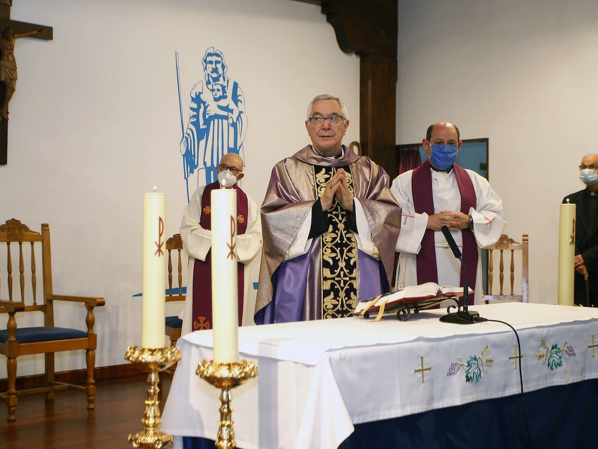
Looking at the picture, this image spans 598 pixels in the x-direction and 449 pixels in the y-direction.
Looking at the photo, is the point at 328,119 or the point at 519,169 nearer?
the point at 328,119

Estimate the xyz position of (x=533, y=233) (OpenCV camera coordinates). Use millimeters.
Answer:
(2243, 87, 7202)

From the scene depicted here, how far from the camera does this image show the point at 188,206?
573 cm

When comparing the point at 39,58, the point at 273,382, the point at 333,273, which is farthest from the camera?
the point at 39,58

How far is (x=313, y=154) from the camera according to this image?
12.1ft

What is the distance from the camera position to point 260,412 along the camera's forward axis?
2.12 metres

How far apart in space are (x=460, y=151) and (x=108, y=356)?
4.29 m

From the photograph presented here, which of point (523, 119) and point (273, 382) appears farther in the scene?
point (523, 119)

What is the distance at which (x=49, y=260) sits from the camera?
5594 millimetres

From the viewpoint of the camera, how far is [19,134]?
5797 millimetres

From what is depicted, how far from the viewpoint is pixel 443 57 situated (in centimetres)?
800

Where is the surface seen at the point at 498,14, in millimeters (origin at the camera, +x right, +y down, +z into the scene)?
(1994, -2103, 7526)

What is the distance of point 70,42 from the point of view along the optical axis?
6.09 m

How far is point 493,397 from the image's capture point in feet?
8.02

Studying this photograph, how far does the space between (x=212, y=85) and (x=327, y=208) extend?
13.0 ft

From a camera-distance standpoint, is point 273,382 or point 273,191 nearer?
point 273,382

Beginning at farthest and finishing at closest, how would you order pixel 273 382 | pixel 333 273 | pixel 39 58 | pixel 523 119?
1. pixel 523 119
2. pixel 39 58
3. pixel 333 273
4. pixel 273 382

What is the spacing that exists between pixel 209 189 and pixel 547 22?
12.3 ft

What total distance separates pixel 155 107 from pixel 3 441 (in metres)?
3.24

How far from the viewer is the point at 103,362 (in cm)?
624

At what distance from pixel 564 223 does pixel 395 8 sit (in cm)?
581

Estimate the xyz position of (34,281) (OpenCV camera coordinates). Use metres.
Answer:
(-1.96, 0.42, 5.51)

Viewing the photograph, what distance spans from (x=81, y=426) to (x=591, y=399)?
313 cm
